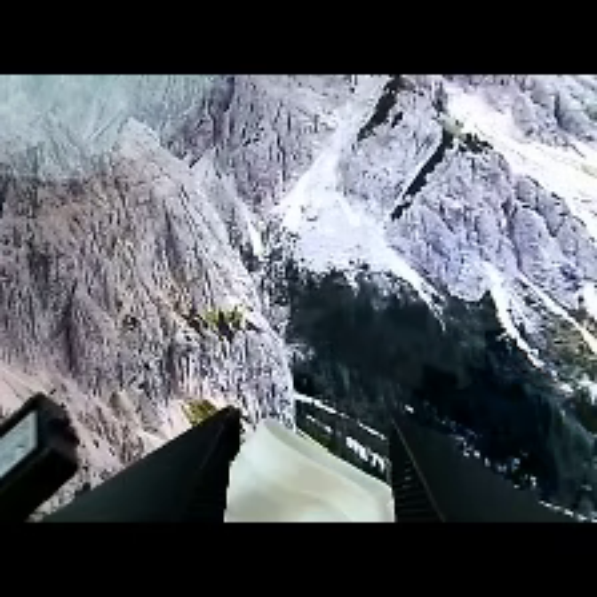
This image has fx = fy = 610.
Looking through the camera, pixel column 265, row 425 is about 379mm away.
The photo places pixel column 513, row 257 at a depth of 338mm.
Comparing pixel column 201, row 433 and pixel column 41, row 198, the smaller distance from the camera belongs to pixel column 201, row 433.
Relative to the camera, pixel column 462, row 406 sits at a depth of 343mm.
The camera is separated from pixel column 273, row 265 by 381mm.
